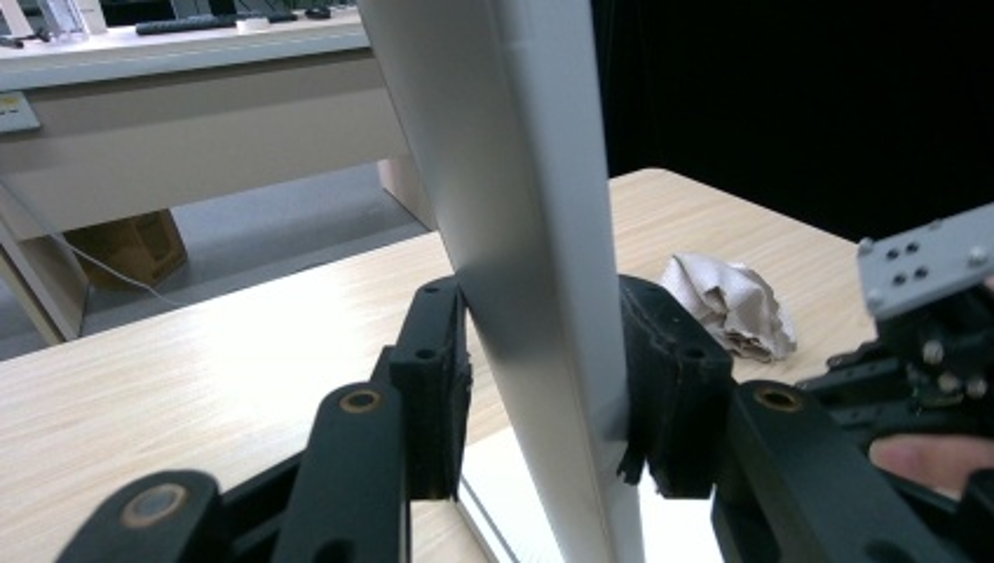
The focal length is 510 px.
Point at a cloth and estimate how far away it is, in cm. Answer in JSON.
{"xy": [718, 289], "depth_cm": 39.2}
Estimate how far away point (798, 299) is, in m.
0.44
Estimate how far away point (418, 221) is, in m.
2.06
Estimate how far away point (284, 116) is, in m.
1.48
